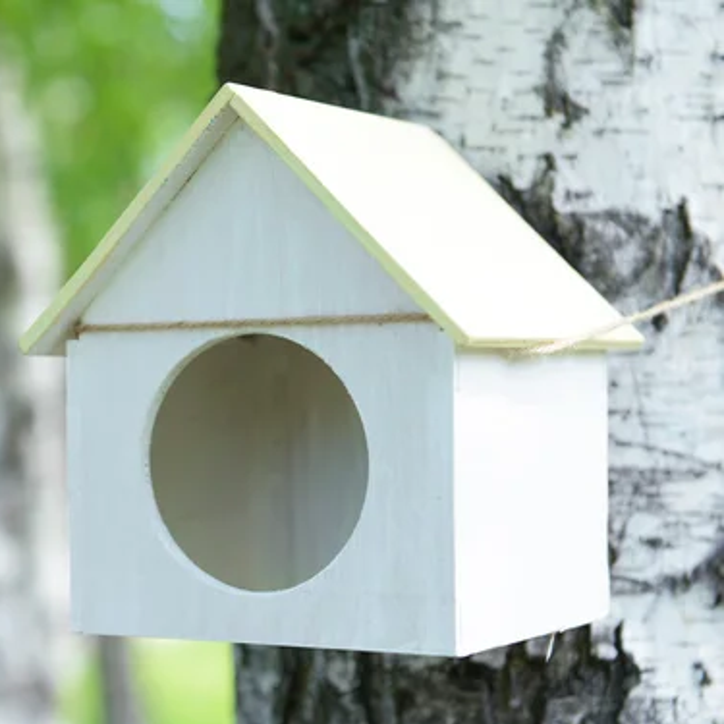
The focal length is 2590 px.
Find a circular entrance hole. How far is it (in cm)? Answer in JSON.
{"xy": [259, 462], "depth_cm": 108.6}
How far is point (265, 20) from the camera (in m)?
1.083
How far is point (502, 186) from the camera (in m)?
1.005
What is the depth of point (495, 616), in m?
0.913
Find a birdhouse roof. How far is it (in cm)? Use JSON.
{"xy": [387, 222], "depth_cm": 90.7}
